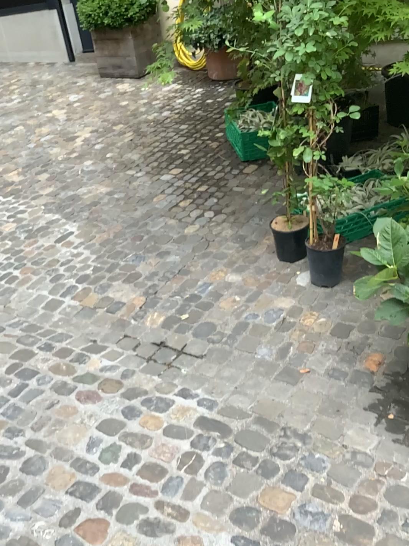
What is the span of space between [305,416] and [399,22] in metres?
1.57

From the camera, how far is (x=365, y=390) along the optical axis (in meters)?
2.34

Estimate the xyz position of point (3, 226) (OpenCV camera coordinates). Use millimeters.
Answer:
(-1337, -308, 4056)

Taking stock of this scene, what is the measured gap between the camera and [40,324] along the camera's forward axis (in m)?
2.97

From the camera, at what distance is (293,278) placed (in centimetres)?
307

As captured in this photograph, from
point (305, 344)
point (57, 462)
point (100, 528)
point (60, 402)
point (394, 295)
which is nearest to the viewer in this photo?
point (100, 528)

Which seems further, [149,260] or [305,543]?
[149,260]

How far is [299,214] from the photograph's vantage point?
2990 millimetres

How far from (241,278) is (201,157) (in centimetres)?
184

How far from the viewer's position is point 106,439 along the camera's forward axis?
7.25ft

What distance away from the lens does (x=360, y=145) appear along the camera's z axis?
4400 millimetres

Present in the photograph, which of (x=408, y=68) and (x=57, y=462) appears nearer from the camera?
(x=57, y=462)

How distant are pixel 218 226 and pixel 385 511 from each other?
7.02ft

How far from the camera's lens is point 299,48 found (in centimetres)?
247

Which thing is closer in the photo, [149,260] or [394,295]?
[394,295]

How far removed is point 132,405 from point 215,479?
1.70 feet

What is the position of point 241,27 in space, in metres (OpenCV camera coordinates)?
(0.21, -1.38, 3.52)

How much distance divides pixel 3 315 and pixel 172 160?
2.12 m

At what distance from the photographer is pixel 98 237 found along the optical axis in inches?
147

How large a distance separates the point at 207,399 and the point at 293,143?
1.34m

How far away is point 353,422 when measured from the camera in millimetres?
2192

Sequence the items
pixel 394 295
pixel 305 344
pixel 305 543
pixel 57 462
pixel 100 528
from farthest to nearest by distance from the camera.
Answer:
1. pixel 305 344
2. pixel 57 462
3. pixel 394 295
4. pixel 100 528
5. pixel 305 543

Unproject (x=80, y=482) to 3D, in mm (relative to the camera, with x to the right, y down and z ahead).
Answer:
(-416, 705, 2041)
